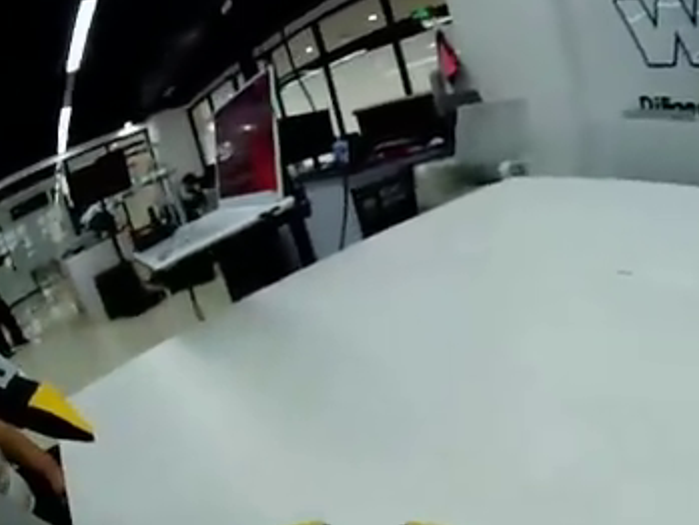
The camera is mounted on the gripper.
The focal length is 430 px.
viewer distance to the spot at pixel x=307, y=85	417.9 cm
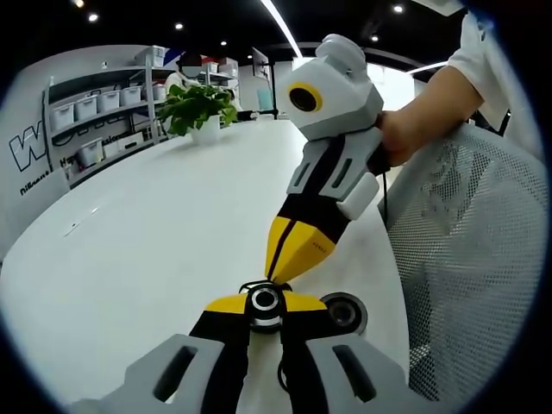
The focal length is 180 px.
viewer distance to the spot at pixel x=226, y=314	7.9 cm
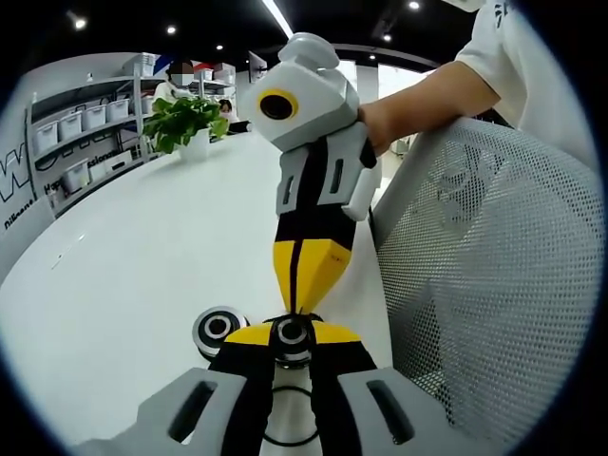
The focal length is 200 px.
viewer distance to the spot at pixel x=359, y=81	429.8 cm
